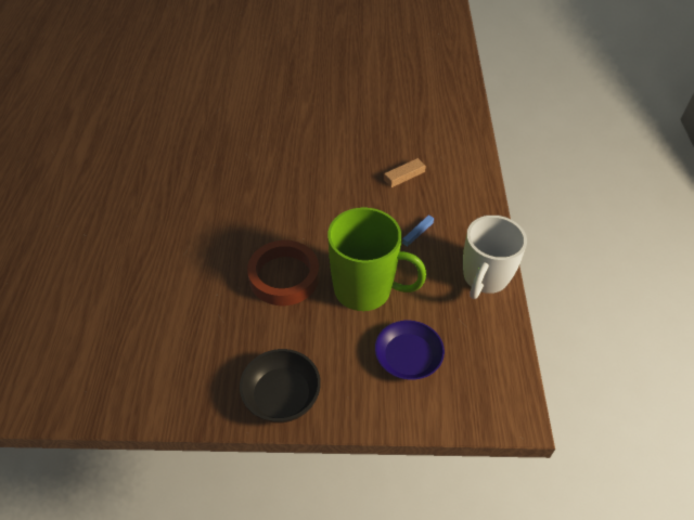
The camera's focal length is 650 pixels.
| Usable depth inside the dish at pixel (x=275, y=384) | 1 inch |
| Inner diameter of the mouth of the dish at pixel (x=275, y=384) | 4 inches |
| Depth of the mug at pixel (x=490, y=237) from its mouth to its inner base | 3 inches |
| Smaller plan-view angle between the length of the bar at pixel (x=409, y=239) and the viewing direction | 41° |
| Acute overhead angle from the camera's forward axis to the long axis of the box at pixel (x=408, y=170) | 56° |
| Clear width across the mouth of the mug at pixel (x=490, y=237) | 3 inches |
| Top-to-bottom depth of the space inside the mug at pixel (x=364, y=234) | 4 inches |
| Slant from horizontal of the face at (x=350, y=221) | 89° |
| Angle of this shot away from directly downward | 39° |
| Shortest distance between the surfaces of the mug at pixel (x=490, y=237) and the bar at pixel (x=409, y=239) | 3 inches |
